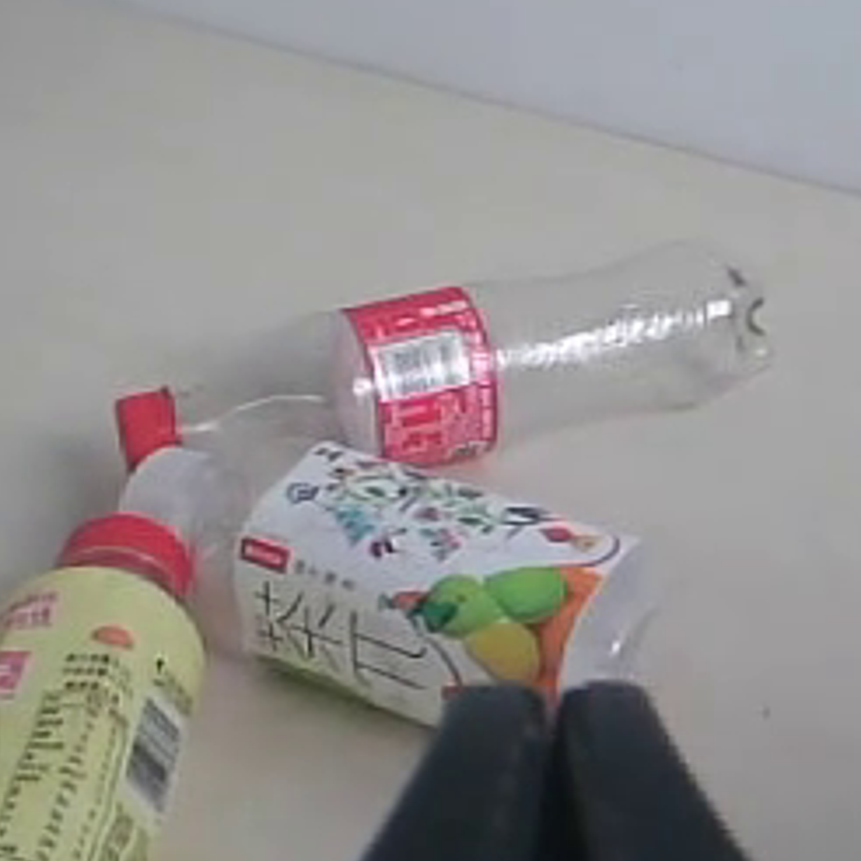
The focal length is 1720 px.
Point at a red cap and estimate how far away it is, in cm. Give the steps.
Location: (131, 540)
Edge pixels: (72, 533), (191, 562)
Span in pixels = √((191 − 72)² + (562 − 533)²) = 122 px
True span ≈ 3.7 cm
Depth = focal length × true span / span in pixels = 1720 × 3.7 / 122 = 52.2 cm
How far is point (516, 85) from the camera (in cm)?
90.4
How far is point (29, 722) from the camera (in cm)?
44.2
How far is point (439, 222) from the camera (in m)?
0.796
